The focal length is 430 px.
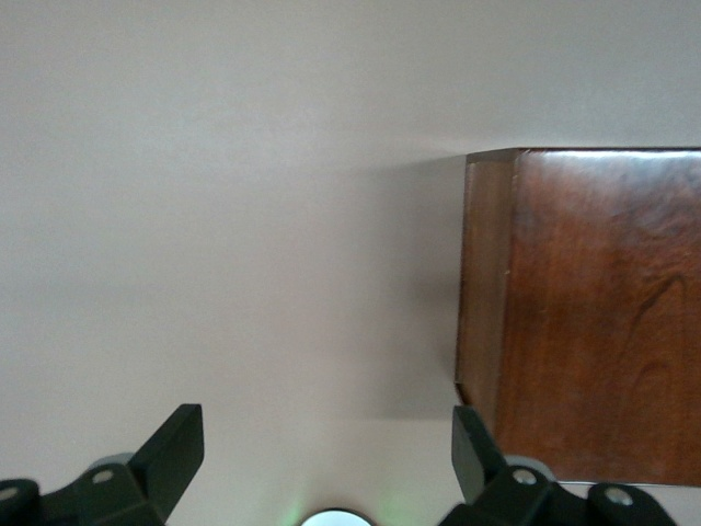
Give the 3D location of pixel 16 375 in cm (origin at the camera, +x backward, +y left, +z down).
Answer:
(-68.9, 55.2, 17.6)

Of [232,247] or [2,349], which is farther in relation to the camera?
[2,349]

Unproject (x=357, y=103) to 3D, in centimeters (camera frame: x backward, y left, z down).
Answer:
(-57.1, -0.5, -22.1)

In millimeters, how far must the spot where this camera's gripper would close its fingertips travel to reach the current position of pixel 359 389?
518

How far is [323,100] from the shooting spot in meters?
0.572

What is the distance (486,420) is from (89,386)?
24.43 inches

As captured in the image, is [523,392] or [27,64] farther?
[27,64]

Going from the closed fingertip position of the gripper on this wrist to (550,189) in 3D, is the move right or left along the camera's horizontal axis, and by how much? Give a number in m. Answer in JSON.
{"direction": "right", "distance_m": 0.187}

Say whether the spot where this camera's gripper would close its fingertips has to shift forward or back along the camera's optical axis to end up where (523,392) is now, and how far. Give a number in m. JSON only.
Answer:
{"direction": "forward", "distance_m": 0.262}

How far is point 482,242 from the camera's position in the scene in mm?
491

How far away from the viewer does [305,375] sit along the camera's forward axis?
665mm

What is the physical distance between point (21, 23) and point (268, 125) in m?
0.354

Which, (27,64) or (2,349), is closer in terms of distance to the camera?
(27,64)

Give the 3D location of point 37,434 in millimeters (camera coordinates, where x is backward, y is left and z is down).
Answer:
(-713, 536, 282)

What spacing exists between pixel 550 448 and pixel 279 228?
17.08 inches

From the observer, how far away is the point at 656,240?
1.269 ft

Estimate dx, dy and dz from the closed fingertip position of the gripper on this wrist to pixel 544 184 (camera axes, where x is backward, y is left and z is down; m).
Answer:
(-0.216, -0.182, -0.137)

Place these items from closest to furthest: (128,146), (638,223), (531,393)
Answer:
1. (638,223)
2. (531,393)
3. (128,146)

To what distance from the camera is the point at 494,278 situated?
1.454 ft

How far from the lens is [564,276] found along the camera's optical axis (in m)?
0.398

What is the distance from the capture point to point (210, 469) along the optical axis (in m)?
0.714

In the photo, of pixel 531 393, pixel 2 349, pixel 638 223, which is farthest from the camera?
pixel 2 349

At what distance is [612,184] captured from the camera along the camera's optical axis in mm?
377

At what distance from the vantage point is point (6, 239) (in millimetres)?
637

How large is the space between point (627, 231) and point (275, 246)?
43.4 cm

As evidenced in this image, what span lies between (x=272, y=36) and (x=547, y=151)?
39.0cm

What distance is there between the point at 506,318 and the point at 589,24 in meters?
0.409
